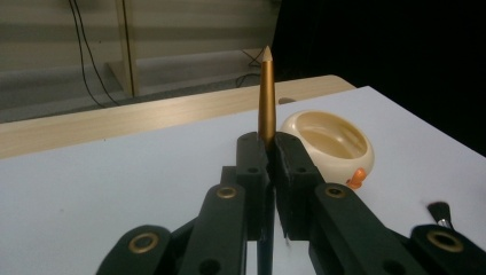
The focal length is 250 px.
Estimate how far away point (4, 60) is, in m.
1.052
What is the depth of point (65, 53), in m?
1.156
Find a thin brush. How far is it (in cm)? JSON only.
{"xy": [439, 209], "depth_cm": 32.7}
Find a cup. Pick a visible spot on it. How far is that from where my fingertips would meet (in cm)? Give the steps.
Where the fingertips would meet: at (264, 154), depth ≈ 11.4 cm
Cup: at (338, 146), depth ≈ 28.9 cm
Forward = object depth - fingertip depth = 28.9 - 11.4 = 17.5 cm
Right of the fingertips ≈ 10.1 cm
Down from the fingertips ≈ 0.2 cm
Straight-line distance = √(forward² + right² + down²) = √(17.5² + 10.1² + 0.2²) = 20.2 cm
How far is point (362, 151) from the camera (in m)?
0.259
